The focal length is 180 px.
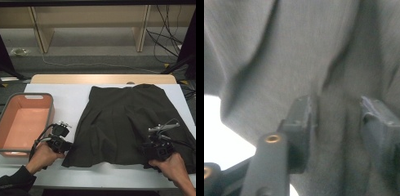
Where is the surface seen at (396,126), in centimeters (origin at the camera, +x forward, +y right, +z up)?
(6.9, 3.9, -1.2)

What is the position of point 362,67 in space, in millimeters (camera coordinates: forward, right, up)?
(143, 50, 25)

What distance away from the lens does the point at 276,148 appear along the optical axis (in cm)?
6.6

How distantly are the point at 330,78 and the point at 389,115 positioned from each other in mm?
75

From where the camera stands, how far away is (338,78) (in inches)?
5.80

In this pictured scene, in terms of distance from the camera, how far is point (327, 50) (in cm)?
14.7

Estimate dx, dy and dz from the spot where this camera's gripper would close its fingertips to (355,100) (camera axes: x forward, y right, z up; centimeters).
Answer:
(2.6, 2.2, 0.5)

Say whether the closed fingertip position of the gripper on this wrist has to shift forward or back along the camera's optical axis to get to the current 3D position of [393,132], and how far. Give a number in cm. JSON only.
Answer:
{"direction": "back", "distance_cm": 4.1}

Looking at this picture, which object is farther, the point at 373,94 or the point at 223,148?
the point at 223,148

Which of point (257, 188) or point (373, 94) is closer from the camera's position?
point (257, 188)

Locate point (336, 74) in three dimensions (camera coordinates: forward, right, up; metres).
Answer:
(0.149, 0.030, 0.020)

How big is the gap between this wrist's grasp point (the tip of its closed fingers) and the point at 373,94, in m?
0.046

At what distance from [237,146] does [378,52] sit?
16.3 centimetres

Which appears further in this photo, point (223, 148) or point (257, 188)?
point (223, 148)

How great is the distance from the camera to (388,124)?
0.234ft

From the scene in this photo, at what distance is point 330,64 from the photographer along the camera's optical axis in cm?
14.2

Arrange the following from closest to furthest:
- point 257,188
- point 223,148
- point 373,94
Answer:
point 257,188, point 373,94, point 223,148

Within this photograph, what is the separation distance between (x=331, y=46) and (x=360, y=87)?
42 millimetres

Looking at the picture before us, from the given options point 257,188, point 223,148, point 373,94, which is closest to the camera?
point 257,188

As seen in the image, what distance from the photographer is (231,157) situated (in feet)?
0.624

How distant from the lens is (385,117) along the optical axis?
7.7 cm

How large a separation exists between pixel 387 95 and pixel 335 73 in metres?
0.045

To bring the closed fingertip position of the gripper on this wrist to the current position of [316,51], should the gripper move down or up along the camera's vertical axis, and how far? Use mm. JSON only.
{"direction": "up", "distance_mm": 47}

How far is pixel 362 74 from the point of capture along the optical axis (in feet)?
0.464

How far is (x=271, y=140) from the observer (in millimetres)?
73
